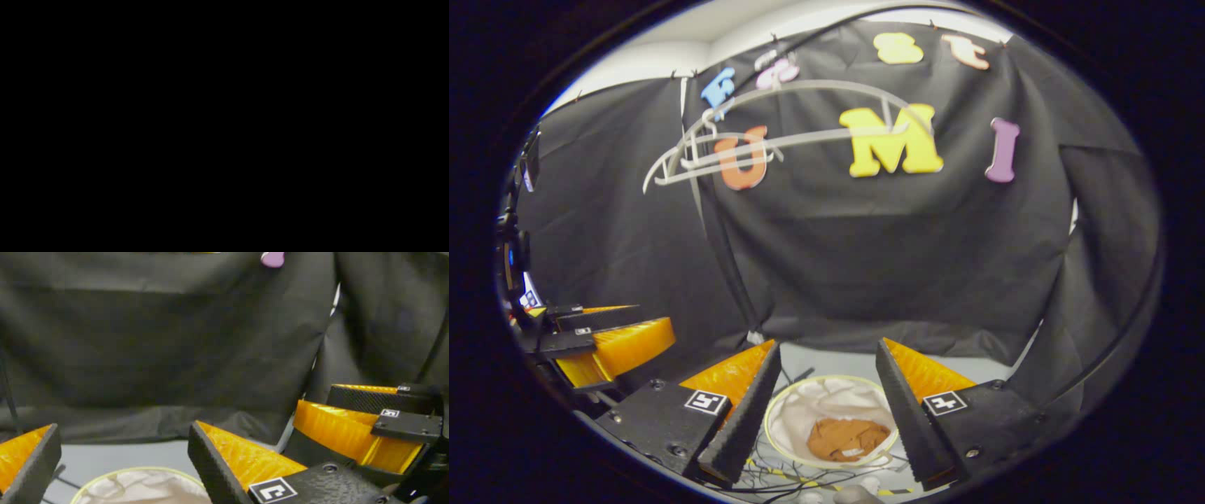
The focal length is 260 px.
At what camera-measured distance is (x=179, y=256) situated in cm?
72.3

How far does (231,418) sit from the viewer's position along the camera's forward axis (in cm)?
129.6

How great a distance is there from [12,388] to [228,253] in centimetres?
103.2

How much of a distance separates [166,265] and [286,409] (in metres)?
1.001

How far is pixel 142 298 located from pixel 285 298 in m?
0.552

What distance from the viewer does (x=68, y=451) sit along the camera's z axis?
0.973m

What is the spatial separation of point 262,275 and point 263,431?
89.1 centimetres

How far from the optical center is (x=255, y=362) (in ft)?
3.613

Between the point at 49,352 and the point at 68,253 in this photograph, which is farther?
the point at 49,352

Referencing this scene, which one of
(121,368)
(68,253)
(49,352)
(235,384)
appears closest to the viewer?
(68,253)

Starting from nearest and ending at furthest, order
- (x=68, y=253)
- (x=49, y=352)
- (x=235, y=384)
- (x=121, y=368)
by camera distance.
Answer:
(x=68, y=253)
(x=49, y=352)
(x=121, y=368)
(x=235, y=384)

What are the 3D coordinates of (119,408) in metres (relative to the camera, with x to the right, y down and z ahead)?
(-0.449, 0.166, 1.076)

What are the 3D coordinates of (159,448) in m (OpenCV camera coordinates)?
(-0.284, 0.395, 1.189)

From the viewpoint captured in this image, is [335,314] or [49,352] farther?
[335,314]

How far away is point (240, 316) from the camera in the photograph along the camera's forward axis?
954mm

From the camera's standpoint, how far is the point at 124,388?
99.3cm

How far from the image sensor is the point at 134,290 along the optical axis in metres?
0.734

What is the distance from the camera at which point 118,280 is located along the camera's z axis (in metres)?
0.689

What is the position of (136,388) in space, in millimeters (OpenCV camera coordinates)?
(-351, 53, 1019)

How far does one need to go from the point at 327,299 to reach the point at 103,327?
36.16 inches

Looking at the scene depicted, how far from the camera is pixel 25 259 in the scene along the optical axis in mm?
518

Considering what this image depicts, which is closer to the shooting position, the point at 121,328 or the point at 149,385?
the point at 121,328

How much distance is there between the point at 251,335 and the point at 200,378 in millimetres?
290
